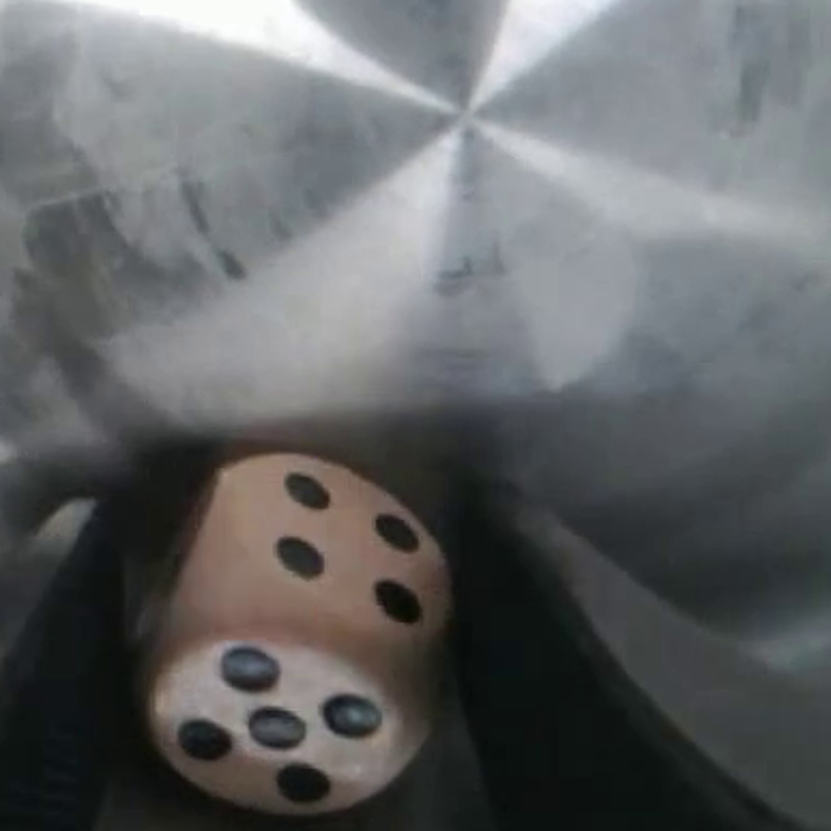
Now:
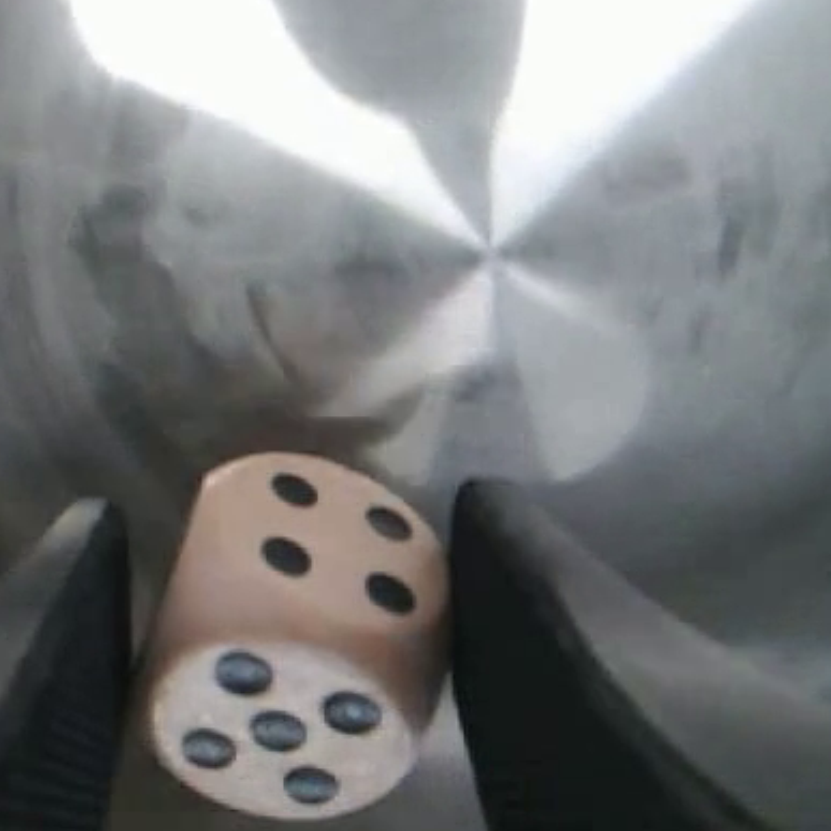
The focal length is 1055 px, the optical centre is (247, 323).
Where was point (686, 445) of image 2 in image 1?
[701, 336]
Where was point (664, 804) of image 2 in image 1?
on the gripper
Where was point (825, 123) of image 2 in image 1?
out of view
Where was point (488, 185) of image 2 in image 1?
[457, 28]
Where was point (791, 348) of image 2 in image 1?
[824, 213]
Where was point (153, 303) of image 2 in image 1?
[70, 194]
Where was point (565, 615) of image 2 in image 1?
on the gripper
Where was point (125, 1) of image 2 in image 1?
out of view
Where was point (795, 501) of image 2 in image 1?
out of view
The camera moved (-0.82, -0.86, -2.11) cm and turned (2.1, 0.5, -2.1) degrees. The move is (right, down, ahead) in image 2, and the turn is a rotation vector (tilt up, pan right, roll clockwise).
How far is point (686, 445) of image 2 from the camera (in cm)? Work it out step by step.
Match in image 1: (701, 336)
Lens distortion: small
With the camera's turn undone = (701, 336) rotated by (-2.1, -0.5, 2.1) degrees = (689, 391)
Parallax in y = 391 - 445 = -54 px
Pixels from centre = 391 - 323 = 68 px
Depth = (focal length × move down - pixels from centre × move ahead) / parallax = (1055 × (-0.86) - 68 × (-2.11)) / (-54) = (-907.3 - (-143.48)) / (-54) = -763.82 / (-54) = 14.1 cm
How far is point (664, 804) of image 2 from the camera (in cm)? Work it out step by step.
Match in image 1: it moves with the camera, so can't triangulate
Depth by eye ≈ 5.8 cm
